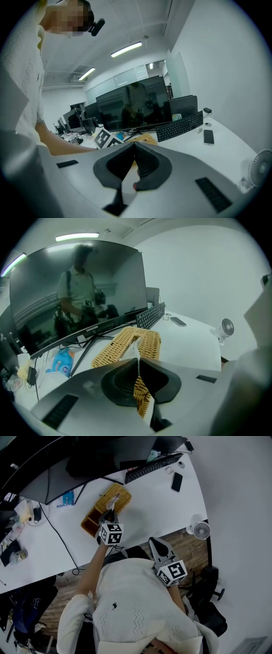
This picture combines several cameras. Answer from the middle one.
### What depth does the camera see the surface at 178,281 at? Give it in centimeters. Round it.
51 centimeters

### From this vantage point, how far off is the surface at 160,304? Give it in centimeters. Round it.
48 centimeters

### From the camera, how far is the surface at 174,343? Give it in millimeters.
284 millimeters

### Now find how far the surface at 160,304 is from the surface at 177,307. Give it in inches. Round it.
12 inches

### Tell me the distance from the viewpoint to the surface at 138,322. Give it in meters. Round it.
0.28 meters

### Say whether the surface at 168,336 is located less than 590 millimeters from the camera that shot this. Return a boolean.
true

